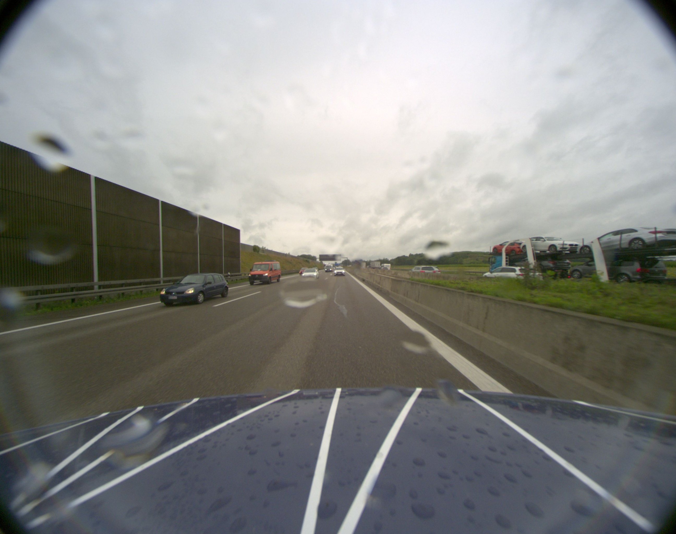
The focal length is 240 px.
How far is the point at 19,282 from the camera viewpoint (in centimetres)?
1037

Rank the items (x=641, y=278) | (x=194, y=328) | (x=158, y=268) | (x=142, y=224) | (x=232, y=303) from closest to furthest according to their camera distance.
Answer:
(x=194, y=328) → (x=232, y=303) → (x=641, y=278) → (x=142, y=224) → (x=158, y=268)

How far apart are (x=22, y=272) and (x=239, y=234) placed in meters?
23.1

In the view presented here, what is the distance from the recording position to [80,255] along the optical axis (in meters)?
12.9

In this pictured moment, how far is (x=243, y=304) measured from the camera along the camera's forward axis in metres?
10.9

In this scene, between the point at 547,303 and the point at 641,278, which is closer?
the point at 547,303

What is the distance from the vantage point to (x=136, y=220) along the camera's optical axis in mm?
16399

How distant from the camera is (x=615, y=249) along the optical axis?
1417 cm

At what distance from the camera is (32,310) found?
35.1ft

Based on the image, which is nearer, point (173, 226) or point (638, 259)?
point (638, 259)

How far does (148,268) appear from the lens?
17.4 meters

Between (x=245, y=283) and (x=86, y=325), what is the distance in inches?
746

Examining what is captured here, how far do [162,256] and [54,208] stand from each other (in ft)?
24.4

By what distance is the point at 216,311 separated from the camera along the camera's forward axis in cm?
975

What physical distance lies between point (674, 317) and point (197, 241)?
2755 centimetres

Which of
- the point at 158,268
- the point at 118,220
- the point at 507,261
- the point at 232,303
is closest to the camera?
the point at 232,303

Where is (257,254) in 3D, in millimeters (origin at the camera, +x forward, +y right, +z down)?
(66682, -23039, -4357)

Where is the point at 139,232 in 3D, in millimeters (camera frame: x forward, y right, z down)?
(16665, -14016, -2624)

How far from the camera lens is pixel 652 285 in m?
12.4

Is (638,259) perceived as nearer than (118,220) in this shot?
Yes

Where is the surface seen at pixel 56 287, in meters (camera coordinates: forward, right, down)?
(10.81, -12.90, 0.83)

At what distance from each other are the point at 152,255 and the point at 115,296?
4009mm

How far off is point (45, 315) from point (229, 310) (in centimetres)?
786
